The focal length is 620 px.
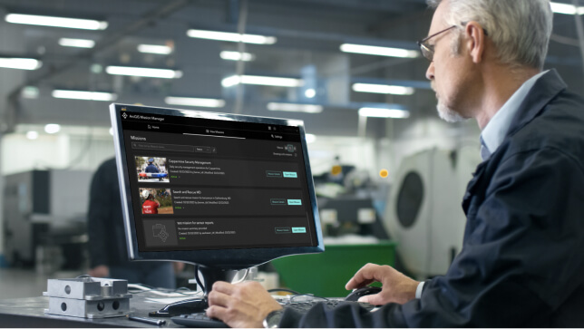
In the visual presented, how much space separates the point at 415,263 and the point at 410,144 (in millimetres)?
3027

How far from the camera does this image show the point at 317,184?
5984mm

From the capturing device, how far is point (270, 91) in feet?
24.5

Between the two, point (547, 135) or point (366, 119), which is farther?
point (366, 119)

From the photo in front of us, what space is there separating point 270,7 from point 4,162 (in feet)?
17.9

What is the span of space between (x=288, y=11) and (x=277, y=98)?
313 centimetres

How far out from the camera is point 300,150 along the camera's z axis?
157cm

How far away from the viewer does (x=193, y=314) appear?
47.1 inches

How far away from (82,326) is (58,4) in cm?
642

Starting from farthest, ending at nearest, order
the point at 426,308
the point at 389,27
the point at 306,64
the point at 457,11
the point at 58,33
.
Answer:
1. the point at 389,27
2. the point at 306,64
3. the point at 58,33
4. the point at 457,11
5. the point at 426,308

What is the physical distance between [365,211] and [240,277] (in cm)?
427

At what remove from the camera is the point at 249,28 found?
24.8 feet

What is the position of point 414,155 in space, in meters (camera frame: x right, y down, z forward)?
(1.34, -0.10, 6.77)

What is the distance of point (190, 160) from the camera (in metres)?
1.37

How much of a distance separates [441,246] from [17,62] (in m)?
4.68

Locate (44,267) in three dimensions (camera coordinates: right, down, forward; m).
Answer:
(-2.44, 1.02, 6.13)

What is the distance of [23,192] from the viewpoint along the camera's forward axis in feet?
19.7

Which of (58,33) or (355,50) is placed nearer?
(58,33)

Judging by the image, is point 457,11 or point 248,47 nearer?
point 457,11

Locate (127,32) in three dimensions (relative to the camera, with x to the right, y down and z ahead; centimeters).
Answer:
(-187, -150, 704)

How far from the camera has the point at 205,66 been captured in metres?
7.25

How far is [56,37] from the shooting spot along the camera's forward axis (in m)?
6.54

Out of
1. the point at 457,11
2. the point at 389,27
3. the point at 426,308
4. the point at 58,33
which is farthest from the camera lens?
the point at 389,27
